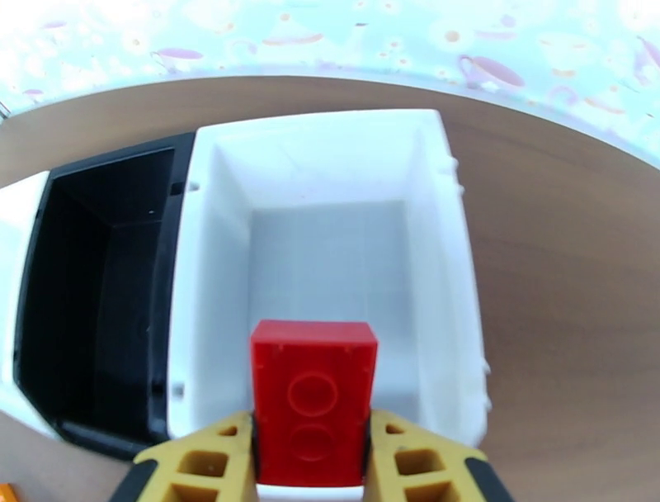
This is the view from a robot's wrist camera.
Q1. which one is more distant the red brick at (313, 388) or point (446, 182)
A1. Point (446, 182)

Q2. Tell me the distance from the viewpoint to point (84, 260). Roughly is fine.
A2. 20 cm

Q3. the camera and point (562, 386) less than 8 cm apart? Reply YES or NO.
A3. NO

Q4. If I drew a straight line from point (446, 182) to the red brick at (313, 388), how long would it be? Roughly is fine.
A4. 10 cm

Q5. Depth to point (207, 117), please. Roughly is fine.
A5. 27 cm

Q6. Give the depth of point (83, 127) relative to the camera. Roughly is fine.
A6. 30 cm

